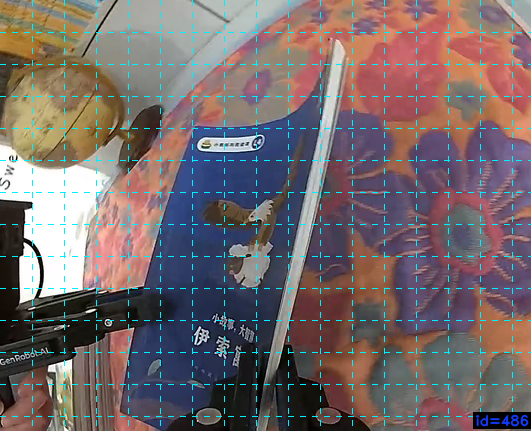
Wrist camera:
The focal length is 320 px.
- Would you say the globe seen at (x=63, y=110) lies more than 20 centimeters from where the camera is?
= yes
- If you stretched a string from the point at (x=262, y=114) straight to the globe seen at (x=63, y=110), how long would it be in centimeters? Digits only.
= 28
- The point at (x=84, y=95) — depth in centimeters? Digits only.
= 37
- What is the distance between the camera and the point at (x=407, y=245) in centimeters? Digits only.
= 15
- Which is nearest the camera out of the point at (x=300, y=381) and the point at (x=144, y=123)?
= point at (x=300, y=381)
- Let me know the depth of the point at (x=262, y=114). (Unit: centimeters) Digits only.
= 27
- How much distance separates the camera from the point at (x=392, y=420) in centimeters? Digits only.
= 12
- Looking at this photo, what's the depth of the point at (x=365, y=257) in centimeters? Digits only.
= 17
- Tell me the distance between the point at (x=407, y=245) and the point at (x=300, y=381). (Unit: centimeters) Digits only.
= 10
